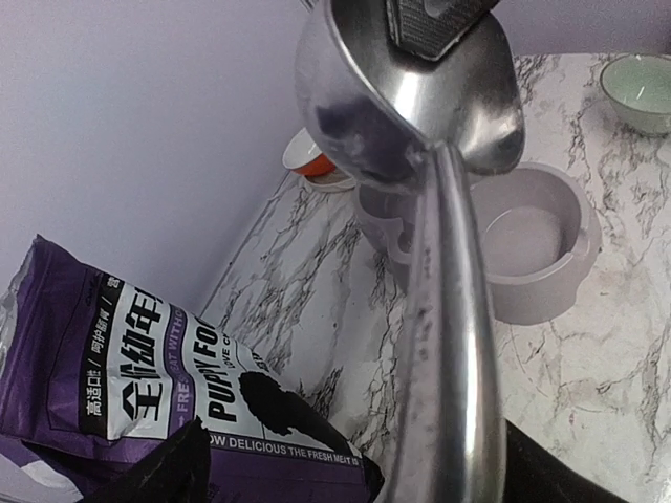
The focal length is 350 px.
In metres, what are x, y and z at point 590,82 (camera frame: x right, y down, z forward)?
(0.348, -0.247, 0.369)

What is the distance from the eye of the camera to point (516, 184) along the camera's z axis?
0.327 m

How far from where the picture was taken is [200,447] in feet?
0.289

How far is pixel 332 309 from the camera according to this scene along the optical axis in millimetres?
428

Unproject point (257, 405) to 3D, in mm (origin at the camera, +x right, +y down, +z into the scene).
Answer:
(-63, 108, 242)

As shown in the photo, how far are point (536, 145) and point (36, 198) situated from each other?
27.58 inches

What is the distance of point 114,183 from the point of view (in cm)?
47.6

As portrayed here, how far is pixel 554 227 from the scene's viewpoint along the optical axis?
0.314 m

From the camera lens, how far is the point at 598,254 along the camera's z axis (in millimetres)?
274

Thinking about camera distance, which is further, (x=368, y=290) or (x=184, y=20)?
(x=184, y=20)

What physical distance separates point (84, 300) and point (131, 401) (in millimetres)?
75

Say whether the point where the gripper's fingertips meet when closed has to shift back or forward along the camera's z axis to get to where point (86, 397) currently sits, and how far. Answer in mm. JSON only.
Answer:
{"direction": "forward", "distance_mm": 60}

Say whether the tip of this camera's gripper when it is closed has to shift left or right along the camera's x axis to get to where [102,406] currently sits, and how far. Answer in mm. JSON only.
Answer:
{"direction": "left", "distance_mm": 137}

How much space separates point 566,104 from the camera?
14.81 inches

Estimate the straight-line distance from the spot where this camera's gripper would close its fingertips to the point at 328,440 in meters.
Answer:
0.207

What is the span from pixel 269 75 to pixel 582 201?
23.59 inches

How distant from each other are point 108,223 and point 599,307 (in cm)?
64.8

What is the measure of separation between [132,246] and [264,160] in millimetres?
298

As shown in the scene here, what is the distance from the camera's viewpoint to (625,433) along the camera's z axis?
0.189m

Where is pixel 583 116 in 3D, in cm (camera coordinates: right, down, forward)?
(30.5, -17.9, 35.1)

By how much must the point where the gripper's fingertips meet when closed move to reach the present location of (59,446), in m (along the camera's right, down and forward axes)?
(-0.141, 0.040, 0.026)

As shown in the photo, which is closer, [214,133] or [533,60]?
[533,60]

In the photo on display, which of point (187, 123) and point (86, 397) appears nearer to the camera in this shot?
point (86, 397)

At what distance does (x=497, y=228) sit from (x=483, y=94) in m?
0.271

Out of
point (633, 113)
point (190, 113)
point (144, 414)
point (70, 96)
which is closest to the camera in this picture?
point (144, 414)

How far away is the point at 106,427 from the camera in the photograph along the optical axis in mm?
153

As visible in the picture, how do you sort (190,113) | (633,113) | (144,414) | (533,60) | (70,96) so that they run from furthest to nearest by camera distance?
(190,113) > (533,60) > (70,96) > (633,113) > (144,414)
